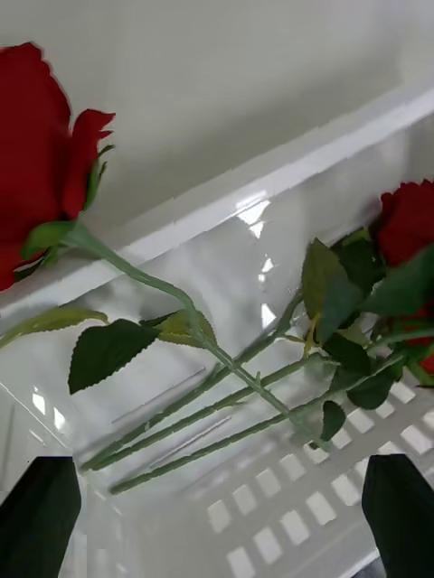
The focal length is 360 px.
In the real scene, pixel column 186, row 212 and pixel column 48, row 264 are separated by seven centimetres, point to point.
In this image, the depth of pixel column 189, row 391 is roughly twenty-six centimetres.
Along the camera's viewing axis, pixel column 155, row 86 is seventeen centimetres out.
The scene depth at pixel column 48, row 264 is sixteen centimetres.
